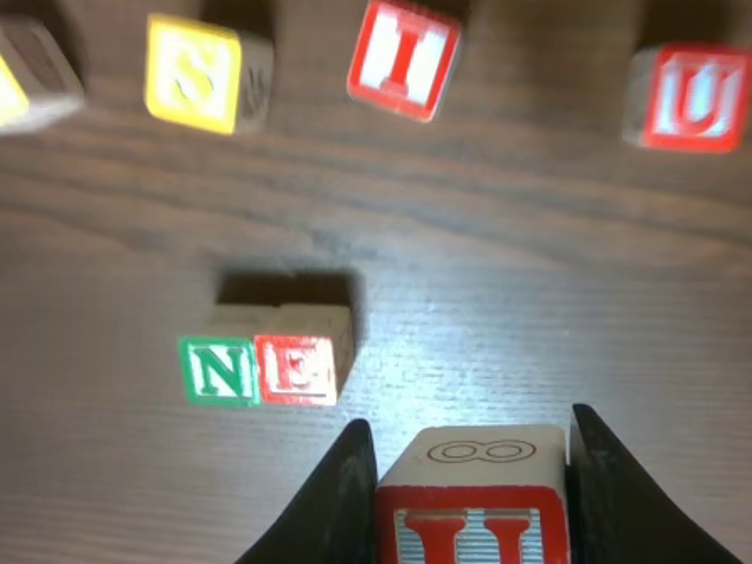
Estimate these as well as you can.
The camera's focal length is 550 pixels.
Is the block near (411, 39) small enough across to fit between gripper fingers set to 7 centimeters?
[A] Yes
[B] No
A
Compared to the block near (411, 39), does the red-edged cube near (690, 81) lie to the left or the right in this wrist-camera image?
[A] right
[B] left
A
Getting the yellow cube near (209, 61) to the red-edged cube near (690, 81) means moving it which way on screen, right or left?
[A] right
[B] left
A
